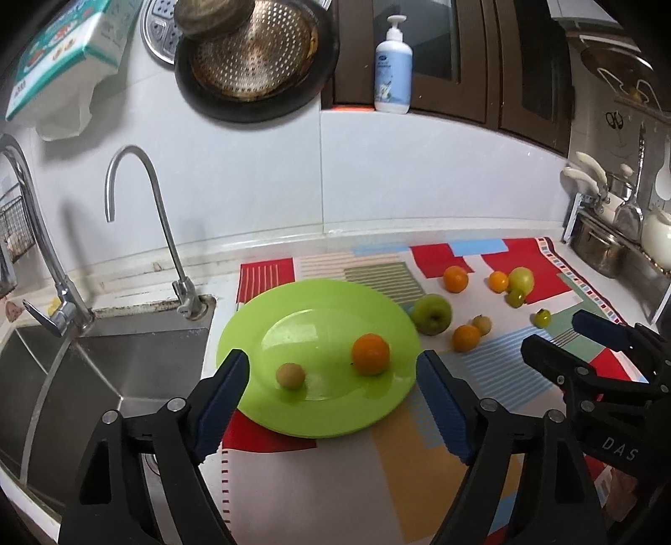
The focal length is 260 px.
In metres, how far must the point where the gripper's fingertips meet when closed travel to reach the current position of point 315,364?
0.142

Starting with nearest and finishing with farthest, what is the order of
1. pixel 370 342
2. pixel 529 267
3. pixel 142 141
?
pixel 370 342
pixel 142 141
pixel 529 267

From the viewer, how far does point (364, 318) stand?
313mm

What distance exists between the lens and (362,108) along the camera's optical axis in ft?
1.127

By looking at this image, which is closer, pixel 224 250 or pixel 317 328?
pixel 317 328

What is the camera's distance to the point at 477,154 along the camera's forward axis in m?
0.384

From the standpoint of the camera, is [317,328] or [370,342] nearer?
[370,342]

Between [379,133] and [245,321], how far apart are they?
335 millimetres

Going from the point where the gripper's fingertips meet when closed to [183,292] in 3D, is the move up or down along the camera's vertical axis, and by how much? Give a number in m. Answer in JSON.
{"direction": "up", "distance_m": 0.023}

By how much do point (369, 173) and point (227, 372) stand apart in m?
0.373

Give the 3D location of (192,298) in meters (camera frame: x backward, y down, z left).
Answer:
(-0.334, 0.020, 0.203)

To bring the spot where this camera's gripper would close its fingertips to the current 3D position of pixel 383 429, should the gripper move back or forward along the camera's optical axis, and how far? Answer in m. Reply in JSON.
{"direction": "forward", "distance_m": 0.073}

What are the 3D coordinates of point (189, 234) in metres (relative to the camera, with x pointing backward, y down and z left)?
(-0.381, -0.085, 0.241)

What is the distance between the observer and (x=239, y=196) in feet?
1.201

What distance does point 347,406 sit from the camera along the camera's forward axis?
0.216m

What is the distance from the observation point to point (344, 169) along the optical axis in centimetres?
37.3

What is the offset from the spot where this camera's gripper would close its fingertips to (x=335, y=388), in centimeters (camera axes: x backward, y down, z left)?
(-10.7, 6.7, -0.3)

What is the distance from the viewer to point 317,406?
218 millimetres

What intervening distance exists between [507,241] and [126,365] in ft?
2.466

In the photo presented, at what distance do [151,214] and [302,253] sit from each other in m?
0.274

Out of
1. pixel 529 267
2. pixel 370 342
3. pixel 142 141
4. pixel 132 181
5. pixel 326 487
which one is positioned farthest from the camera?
pixel 529 267

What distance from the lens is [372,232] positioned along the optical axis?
43.7cm

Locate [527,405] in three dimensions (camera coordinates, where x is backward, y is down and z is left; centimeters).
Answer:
(-19.9, 13.2, -21.4)

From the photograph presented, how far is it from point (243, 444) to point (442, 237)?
0.460 meters

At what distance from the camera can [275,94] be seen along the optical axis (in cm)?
25.7

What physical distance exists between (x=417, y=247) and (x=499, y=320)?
199 mm

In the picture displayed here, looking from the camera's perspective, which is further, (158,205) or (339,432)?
(158,205)
